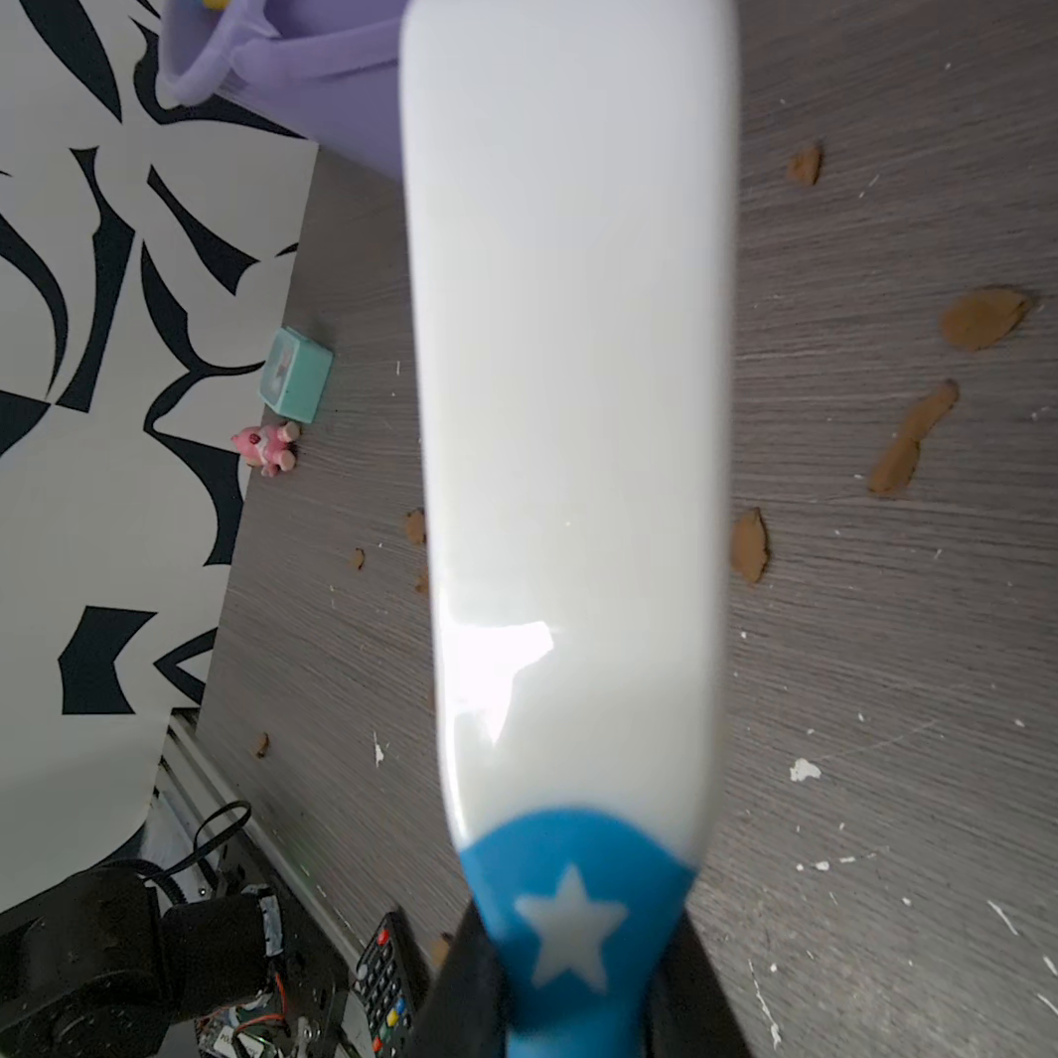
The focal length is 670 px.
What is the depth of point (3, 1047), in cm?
33.0
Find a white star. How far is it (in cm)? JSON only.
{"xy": [569, 921], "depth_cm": 6.9}
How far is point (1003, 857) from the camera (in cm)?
18.8
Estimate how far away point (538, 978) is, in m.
0.070
